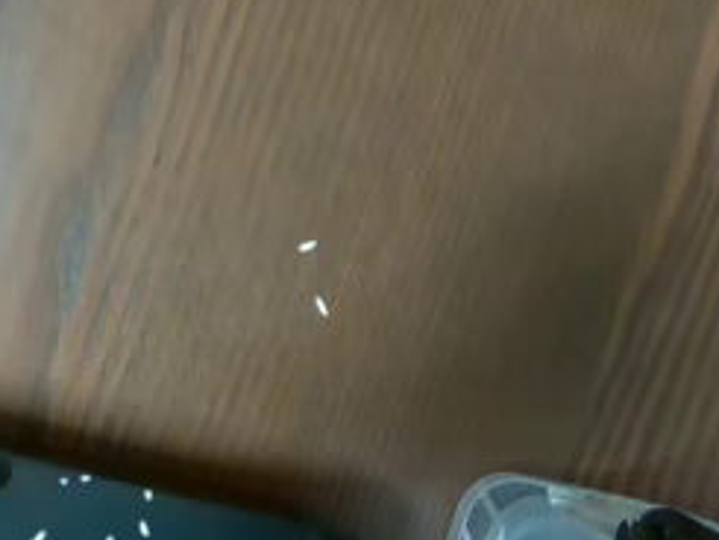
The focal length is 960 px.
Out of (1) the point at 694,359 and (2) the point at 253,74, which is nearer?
(2) the point at 253,74

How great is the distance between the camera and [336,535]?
33.8 cm

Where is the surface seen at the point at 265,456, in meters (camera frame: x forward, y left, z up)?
(0.327, 0.033, -0.063)

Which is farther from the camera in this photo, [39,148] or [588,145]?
[588,145]

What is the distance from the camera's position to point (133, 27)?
0.298 metres

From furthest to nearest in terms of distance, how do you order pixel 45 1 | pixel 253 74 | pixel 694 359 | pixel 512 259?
pixel 694 359 → pixel 512 259 → pixel 253 74 → pixel 45 1

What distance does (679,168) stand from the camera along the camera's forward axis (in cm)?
36.5

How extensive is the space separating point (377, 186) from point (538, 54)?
0.244 feet

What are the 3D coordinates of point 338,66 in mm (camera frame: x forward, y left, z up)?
(321, 8, 69)

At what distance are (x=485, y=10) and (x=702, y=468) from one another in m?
0.188

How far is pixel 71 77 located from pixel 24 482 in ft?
0.432

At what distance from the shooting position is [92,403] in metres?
0.306

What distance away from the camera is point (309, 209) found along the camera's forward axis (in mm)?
323

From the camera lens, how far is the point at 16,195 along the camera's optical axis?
29.2 centimetres

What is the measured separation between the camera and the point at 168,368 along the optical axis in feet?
1.028

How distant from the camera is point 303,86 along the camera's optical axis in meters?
0.318

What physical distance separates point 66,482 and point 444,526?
13.5 cm

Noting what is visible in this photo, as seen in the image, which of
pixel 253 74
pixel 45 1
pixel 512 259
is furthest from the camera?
pixel 512 259

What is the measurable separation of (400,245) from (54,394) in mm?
127

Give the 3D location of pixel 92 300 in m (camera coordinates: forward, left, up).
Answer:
(0.303, 0.088, -0.010)

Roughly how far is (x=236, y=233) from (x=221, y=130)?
0.113 feet

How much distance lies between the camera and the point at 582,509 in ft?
1.189
